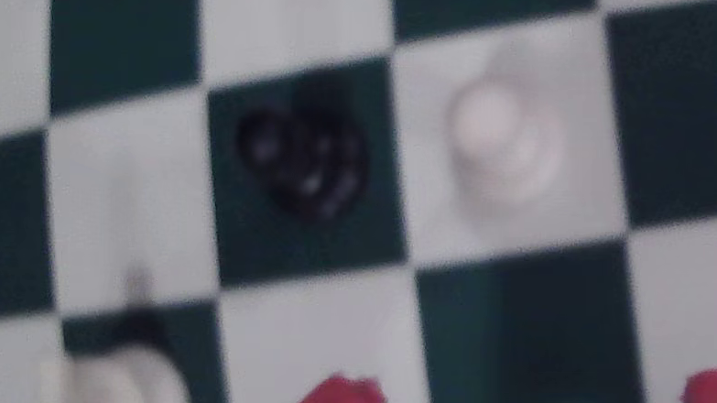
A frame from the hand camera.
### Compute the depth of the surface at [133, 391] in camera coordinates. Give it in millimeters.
186 mm

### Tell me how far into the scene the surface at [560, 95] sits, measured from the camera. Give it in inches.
7.4 in

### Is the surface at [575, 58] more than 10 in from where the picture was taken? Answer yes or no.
no

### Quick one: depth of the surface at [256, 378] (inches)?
7.8 in

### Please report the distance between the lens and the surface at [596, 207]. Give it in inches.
7.2 in

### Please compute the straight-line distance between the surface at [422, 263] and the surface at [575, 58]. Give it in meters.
0.043 m

